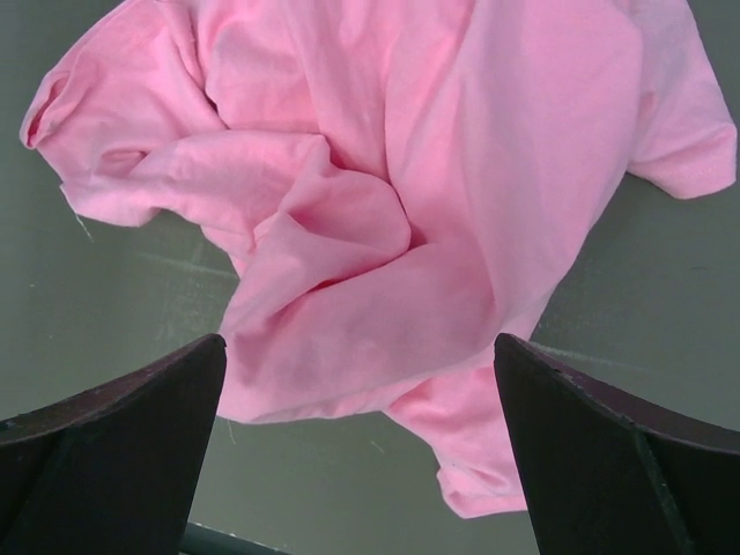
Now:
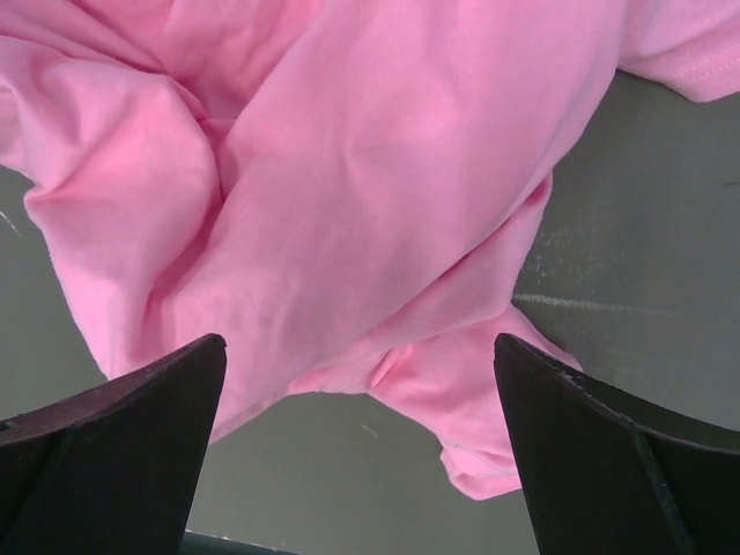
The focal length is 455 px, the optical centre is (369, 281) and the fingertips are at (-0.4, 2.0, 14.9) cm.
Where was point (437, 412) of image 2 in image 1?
[442, 431]
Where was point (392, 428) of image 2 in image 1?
[397, 446]
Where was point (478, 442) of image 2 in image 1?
[474, 461]
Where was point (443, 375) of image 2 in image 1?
[451, 401]
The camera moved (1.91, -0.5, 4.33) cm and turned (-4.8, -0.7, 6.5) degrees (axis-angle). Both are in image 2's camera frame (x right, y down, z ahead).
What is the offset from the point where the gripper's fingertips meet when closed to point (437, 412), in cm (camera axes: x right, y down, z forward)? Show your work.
Same point in image 1: (442, 431)
Lens distortion: small
Corrected for the turn = (442, 431) rotated by (4.8, 0.7, -6.5) degrees = (460, 381)
Disparity in y = 381 - 412 = -31 px
Pixels from centre = 381 - 281 = 100 px
Depth = (focal length * move down - pixels from centre * move ahead) / disparity = (455 * (-0.5) - 100 * 4.33) / (-31) = (-227.5 - 433) / (-31) = -660.5 / (-31) = 21.3 cm
Right of the camera = (x - centre x) * depth / focal length = (437 - 369) * 21.3 / 455 = 3.2 cm
Down from the camera = (y - centre y) * depth / focal length = (412 - 281) * 21.3 / 455 = 6.1 cm
From the fingertips = (right, down, depth) - fingertips = (3.2, 6.1, 21.3) - (-0.4, 2.0, 14.9) = (3.6, 4.1, 6.4) cm
Would the fingertips close on that exact spot? no
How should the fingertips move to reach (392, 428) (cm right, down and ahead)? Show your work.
Same point in image 1: (397, 446)
Lens distortion: small
Corrected for the turn = (397, 446) rotated by (4.8, 0.7, -6.5) degrees = (418, 400)
Disparity in y = 400 - 428 = -28 px
Pixels from centre = 400 - 281 = 119 px
Depth = (focal length * move down - pixels from centre * move ahead) / disparity = (455 * (-0.5) - 119 * 4.33) / (-28) = (-227.5 - 515.27) / (-28) = -742.77 / (-28) = 26.5 cm
Right of the camera = (x - centre x) * depth / focal length = (392 - 369) * 26.5 / 455 = 1.3 cm
Down from the camera = (y - centre y) * depth / focal length = (428 - 281) * 26.5 / 455 = 8.6 cm
From the fingertips = (right, down, depth) - fingertips = (1.3, 8.6, 26.5) - (-0.4, 2.0, 14.9) = (1.7, 6.6, 11.6) cm
Would the fingertips close on that exact spot? no
